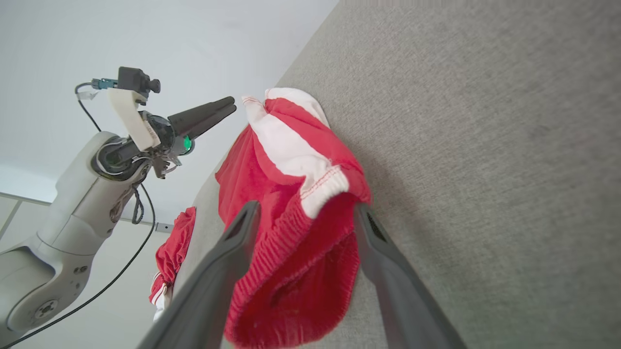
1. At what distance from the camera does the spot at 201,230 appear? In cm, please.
42.7 centimeters, roughly.
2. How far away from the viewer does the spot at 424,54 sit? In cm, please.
The spot at 424,54 sits about 14.4 centimeters away.
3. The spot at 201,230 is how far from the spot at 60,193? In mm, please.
Somewhere around 204 millimeters.
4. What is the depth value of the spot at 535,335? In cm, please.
Depth: 7.4 centimeters.
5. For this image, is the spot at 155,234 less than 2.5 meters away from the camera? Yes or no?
yes
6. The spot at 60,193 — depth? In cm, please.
About 26.4 centimeters from the camera.
